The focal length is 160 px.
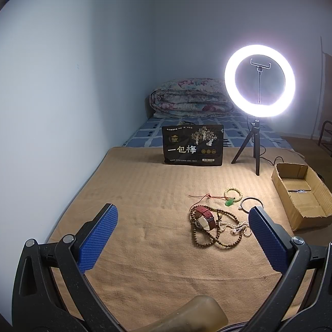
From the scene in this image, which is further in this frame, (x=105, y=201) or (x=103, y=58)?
(x=103, y=58)

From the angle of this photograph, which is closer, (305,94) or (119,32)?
(119,32)

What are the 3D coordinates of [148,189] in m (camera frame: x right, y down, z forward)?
(-0.059, 0.079, 0.516)

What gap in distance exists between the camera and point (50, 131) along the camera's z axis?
1.277ft

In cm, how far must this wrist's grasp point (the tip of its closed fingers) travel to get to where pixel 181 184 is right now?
40.0

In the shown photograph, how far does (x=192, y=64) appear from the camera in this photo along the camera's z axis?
4.692ft

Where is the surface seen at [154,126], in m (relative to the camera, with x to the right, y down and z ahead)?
(-0.085, -0.288, 1.138)

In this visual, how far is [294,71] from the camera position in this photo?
1.164 meters

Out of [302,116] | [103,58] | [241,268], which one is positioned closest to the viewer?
[241,268]

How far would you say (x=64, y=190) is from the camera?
46.3 cm

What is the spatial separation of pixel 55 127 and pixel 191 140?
49.9 cm

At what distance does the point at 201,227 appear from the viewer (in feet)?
1.202

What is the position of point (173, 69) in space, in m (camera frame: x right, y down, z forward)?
(0.063, -1.064, 1.495)

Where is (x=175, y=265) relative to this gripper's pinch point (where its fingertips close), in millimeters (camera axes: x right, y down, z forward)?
(2, 185, 161)

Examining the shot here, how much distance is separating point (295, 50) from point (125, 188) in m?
2.276

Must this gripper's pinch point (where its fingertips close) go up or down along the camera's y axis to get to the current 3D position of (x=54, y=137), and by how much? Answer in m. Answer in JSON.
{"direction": "up", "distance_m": 0.118}

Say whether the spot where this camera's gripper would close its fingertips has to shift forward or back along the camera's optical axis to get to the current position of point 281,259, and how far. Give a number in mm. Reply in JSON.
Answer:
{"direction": "back", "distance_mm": 77}

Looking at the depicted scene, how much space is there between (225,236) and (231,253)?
0.164ft

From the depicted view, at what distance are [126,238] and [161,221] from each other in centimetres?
10.6

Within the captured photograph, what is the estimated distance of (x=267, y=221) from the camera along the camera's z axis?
7.8 centimetres

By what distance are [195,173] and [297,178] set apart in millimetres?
414

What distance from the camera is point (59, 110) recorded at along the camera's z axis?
411 millimetres

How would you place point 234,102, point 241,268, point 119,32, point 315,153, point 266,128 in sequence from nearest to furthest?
point 241,268
point 234,102
point 119,32
point 266,128
point 315,153

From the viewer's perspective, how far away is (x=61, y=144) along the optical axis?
17.51 inches

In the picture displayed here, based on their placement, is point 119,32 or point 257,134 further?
point 119,32

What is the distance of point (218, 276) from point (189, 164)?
44.3 centimetres

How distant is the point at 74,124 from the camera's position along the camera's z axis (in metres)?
0.497
